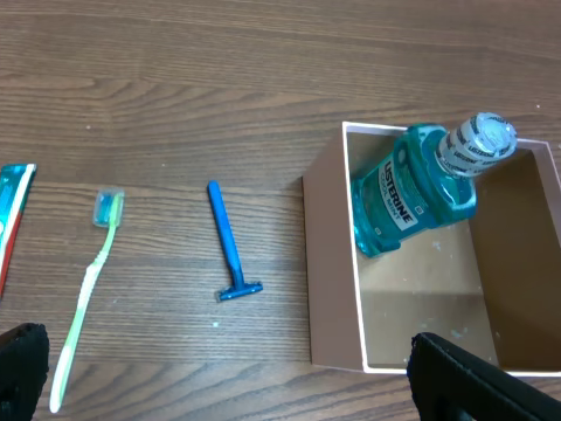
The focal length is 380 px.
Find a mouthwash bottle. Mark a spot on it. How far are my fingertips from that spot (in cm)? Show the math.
Where the fingertips would meet: pixel (223, 346), depth ≈ 9.5 cm
Mouthwash bottle: pixel (414, 197), depth ≈ 26.4 cm
Ahead = object depth - fingertip depth = 26.4 - 9.5 = 16.9 cm
Right of the fingertips ≈ 13.2 cm
Down from the fingertips ≈ -4.4 cm
Distance = √(ahead² + right² + down²) = √(16.9² + 13.2² + (-4.4)²) = 21.9 cm
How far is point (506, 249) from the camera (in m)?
0.352
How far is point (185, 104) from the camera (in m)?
0.405
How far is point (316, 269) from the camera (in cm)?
33.7
